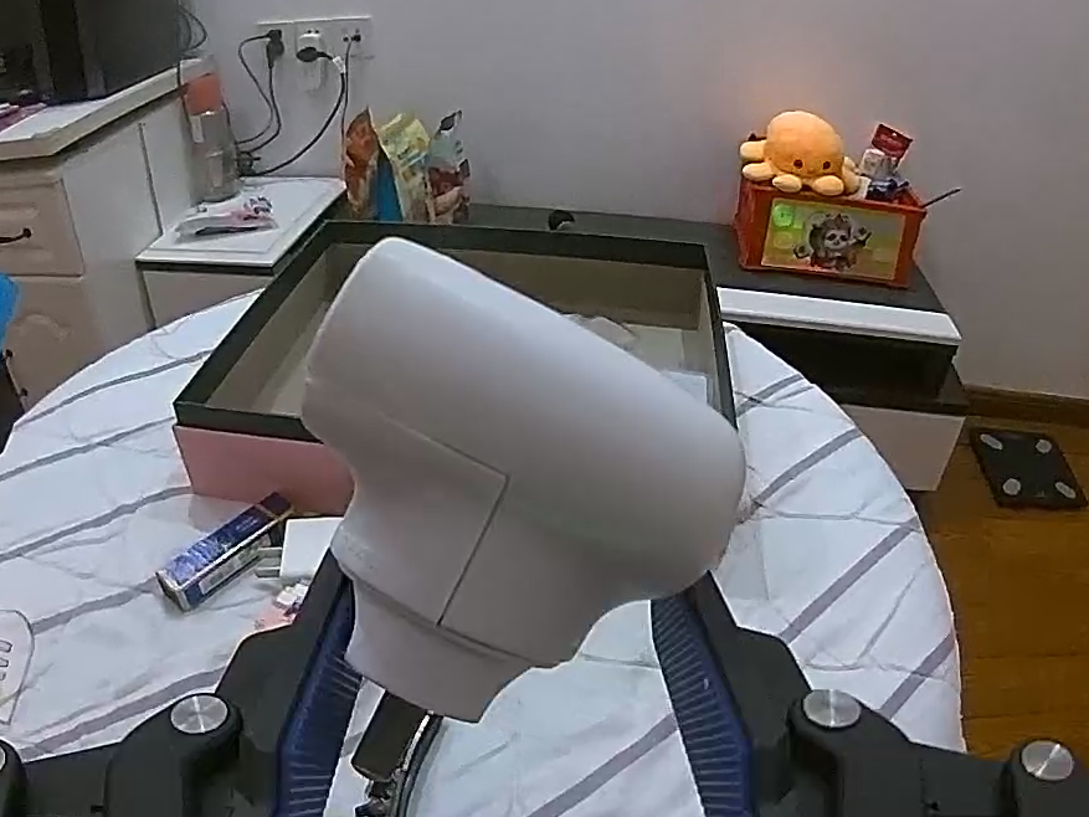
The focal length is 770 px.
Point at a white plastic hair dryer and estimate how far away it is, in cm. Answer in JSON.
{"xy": [539, 482], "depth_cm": 8.4}
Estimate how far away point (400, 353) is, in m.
0.084
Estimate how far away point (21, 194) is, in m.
1.071
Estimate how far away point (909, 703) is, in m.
0.275
